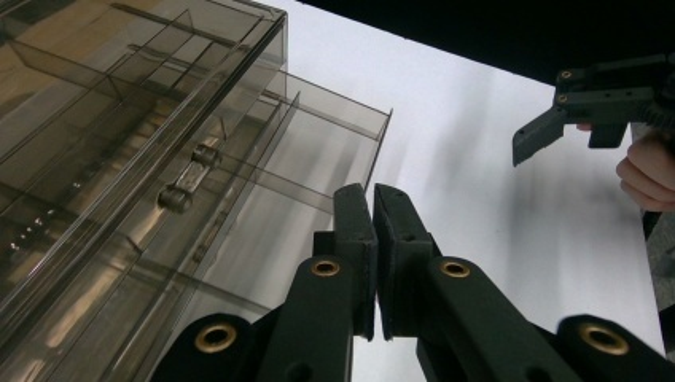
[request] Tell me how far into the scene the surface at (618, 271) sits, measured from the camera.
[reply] around 0.262 m
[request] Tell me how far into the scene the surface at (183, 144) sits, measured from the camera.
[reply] around 0.149 m
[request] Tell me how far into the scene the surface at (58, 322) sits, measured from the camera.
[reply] around 0.118 m
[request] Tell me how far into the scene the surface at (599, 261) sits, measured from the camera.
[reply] around 0.264 m
